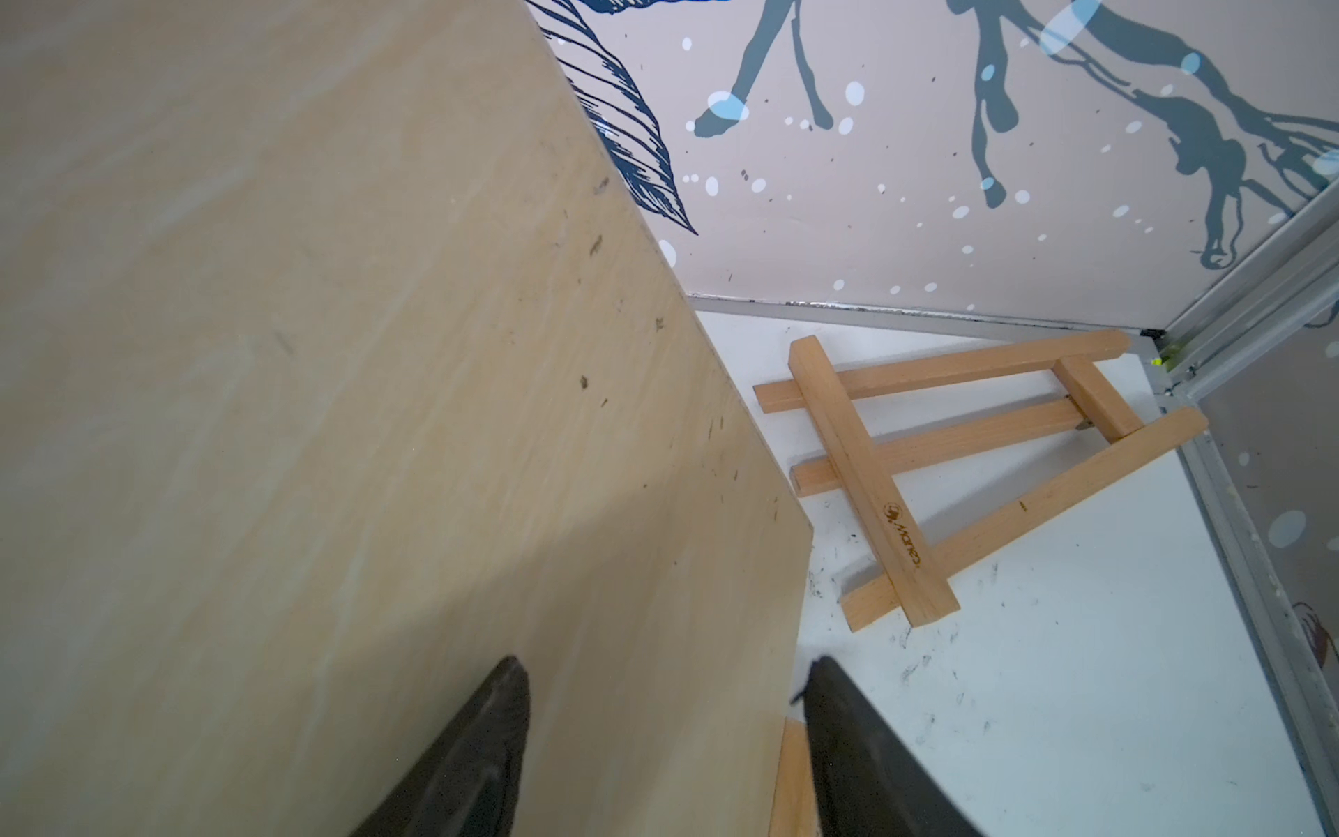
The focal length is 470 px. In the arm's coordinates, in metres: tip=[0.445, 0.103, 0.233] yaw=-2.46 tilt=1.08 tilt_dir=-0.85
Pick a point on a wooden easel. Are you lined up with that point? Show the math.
Wooden easel: at (858, 466)
Where the gripper would land if it went straight down: (697, 738)
Error right in the picture ≈ 0.108 m
Error up in the picture ≈ 0.134 m
Picture right, in the arm's axes = (cos(yaw), sin(yaw)) = (cos(-2.46), sin(-2.46)) = (-0.777, -0.630)
Picture up, in the arm's axes = (-sin(yaw), cos(yaw)) = (0.630, -0.777)
Move = error right × picture right + error up × picture up = 0.108 × (-0.777, -0.630) + 0.134 × (0.630, -0.777) = (0.001, -0.172) m
Target = tip + move = (0.445, 0.103) + (0.001, -0.172) = (0.446, -0.069) m
Distance to move = √(0.001² + (-0.172)²) = 0.172 m
Lined up (within 0.02 m)? 0.172 ≥ 0.02, so no
